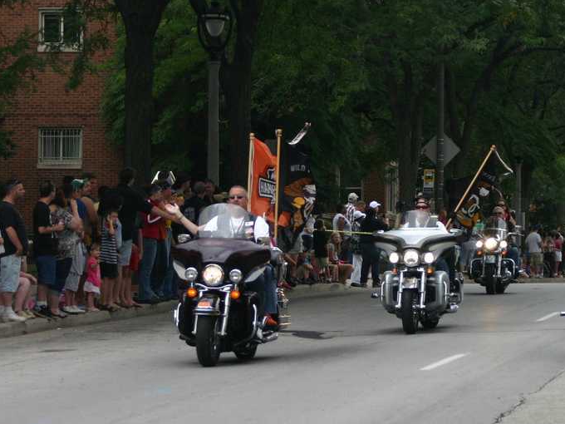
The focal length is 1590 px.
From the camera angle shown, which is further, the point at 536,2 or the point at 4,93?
the point at 536,2

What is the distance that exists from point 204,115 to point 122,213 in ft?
71.4

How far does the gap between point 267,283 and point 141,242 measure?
711 cm

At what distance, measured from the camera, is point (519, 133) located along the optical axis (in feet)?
144

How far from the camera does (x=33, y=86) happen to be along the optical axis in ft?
81.9

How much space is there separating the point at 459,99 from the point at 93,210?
24.3 meters

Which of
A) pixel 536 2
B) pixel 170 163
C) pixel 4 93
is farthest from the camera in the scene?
pixel 170 163

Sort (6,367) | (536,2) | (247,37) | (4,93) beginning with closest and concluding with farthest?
(6,367), (4,93), (247,37), (536,2)

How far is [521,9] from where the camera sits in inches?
1302

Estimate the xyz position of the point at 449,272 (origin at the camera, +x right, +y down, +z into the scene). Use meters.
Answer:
(2.15, 0.78, 20.52)

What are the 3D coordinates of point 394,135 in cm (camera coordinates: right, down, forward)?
(333, -229, 4728)

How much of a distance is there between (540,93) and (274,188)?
29.1 metres

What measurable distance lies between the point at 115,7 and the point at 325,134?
14364 millimetres

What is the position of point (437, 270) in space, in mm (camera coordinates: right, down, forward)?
(1922, 727, 19700)

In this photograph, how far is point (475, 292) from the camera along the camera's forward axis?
32.0 m

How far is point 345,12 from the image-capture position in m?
35.3

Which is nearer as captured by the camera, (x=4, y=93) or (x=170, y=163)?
(x=4, y=93)

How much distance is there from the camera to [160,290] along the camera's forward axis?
2470 cm

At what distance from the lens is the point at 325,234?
3275 centimetres

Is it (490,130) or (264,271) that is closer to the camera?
(264,271)

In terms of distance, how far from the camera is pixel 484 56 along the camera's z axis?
138 feet

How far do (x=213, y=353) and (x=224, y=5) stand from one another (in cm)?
1513

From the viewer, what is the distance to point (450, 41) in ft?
117
